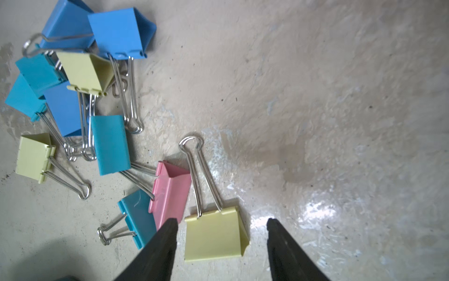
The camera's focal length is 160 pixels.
Camera view: the teal clip at (139, 219) left or right of the gripper? Reply in plain English.
Answer:
In this image, the teal clip at (139, 219) sits on the gripper's left.
Camera view: the pink clip at (170, 192) left or right of the gripper? Reply in plain English.
Answer:
In this image, the pink clip at (170, 192) sits on the gripper's left.
What horizontal-and-vertical displacement aligns the gripper with the yellow clip at (213, 238)? Reply in plain English.
Answer:
The sideways and vertical offset from the gripper's axis to the yellow clip at (213, 238) is 0.8 centimetres left and 4.0 centimetres down.
Robot, how far forward along the gripper's axis is the pink clip at (170, 192) from your fingertips? Reply in plain English.
Answer:
Along where the gripper points, the separation between its tips and the pink clip at (170, 192) is 4.0 centimetres.
How far ahead along the tool axis is the teal clip at (139, 219) from the TCP? Reply in plain English.
Answer:
The approach-axis offset between the TCP and the teal clip at (139, 219) is 4.0 centimetres.
